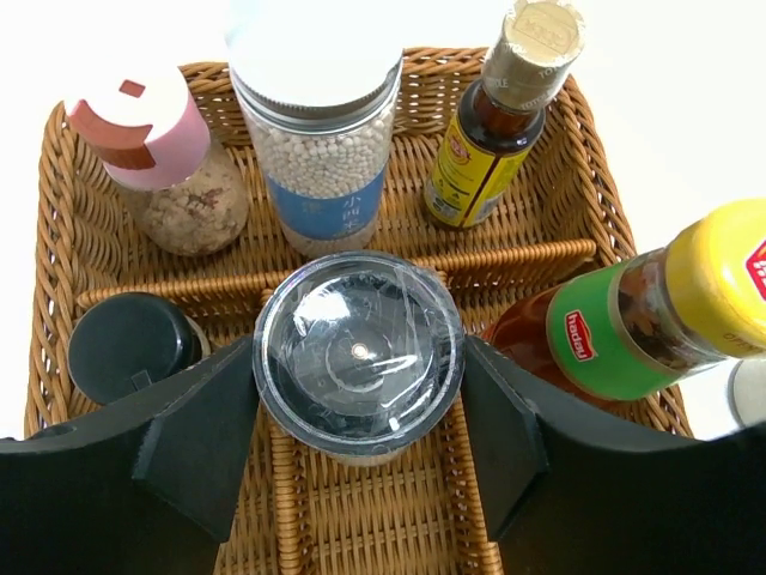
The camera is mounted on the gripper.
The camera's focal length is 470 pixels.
Question: How close are the fingertips to the pink-capped jar at (182, 188), distance-wise in inches? Number only.
Answer: 4.9

Question: is the wicker tray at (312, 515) on the gripper's right side
(Y/N)
Answer: N

Question: sideways offset the white-lidded jar at (315, 86) vs gripper
(Unit: inches)
Answer: left 0.5

Question: fingers to the grey-lidded jar at (360, 347) how far
(Unit: inches) Number only.
Answer: 0.6

Question: From where this photo was taken, how far away is the wicker tray in inches? Number only.
Answer: 9.6

